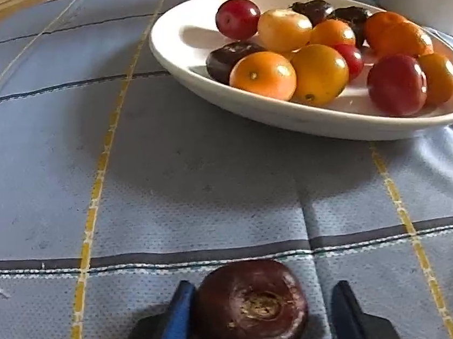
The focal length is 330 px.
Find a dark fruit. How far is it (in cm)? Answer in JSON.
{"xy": [251, 306], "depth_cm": 11.0}
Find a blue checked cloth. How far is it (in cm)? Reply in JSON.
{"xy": [4, 201], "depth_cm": 15.0}
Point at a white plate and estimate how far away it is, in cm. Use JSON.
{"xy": [185, 33], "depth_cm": 24.8}
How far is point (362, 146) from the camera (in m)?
0.194
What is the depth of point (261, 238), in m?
0.149
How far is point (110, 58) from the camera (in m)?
0.256
